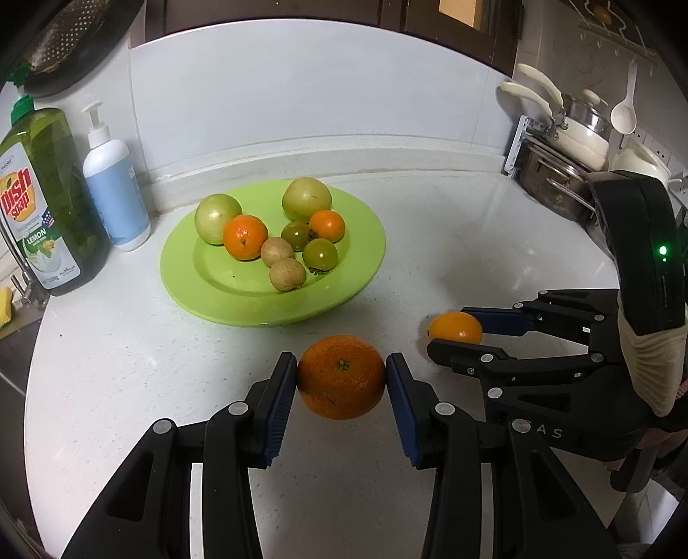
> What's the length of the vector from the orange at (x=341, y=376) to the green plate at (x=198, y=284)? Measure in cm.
15.8
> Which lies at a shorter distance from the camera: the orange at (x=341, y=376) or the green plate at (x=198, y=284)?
orange
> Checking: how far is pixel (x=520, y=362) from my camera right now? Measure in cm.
10.4
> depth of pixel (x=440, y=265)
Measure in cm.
25.7
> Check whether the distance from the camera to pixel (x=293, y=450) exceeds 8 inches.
nope
